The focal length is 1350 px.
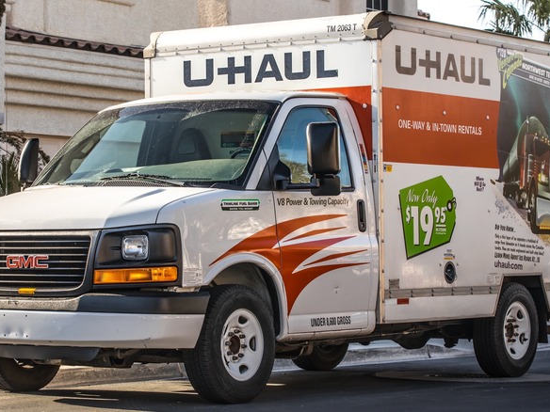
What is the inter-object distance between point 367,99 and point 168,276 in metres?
2.70

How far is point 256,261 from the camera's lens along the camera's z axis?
387 inches

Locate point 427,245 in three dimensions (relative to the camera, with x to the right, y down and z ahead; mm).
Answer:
(1295, 333, 11500)

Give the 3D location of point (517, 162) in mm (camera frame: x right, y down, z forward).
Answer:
(2282, -412, 12728)

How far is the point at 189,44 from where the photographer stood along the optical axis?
11.8m

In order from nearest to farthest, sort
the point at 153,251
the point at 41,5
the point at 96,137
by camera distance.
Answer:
the point at 153,251
the point at 96,137
the point at 41,5

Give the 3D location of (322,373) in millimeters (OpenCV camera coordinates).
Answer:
(467, 1650, 13236)

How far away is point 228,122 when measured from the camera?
10425 millimetres

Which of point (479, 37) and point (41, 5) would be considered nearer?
point (479, 37)

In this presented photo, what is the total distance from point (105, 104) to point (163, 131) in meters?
11.0

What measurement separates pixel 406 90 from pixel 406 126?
31 centimetres

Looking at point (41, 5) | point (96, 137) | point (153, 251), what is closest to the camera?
point (153, 251)

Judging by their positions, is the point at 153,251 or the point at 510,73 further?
the point at 510,73

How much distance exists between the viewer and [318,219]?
10.4m

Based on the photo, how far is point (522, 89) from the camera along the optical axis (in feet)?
42.3

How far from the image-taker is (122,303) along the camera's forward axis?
905 centimetres

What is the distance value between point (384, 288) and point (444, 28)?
8.28ft

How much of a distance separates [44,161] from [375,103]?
6810 millimetres

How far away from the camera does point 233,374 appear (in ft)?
31.7

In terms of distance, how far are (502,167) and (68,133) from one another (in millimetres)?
9772

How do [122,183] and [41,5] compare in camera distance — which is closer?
[122,183]

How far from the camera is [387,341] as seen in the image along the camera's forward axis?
1594cm

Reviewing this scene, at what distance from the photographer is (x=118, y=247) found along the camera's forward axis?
9171mm
